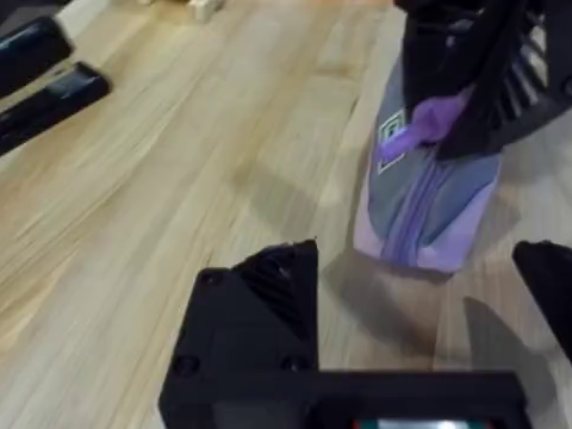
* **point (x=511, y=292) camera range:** 25.8 cm
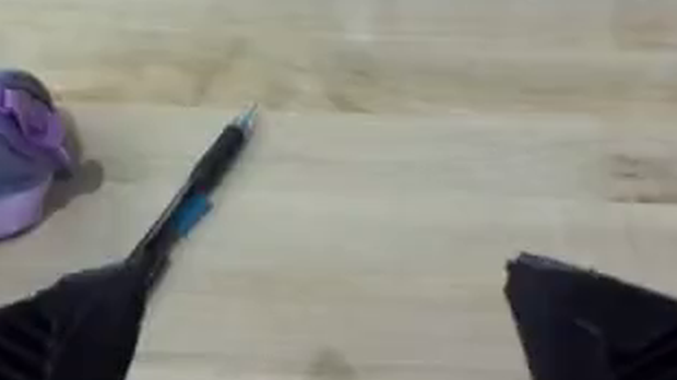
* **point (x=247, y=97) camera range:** 41.0 cm
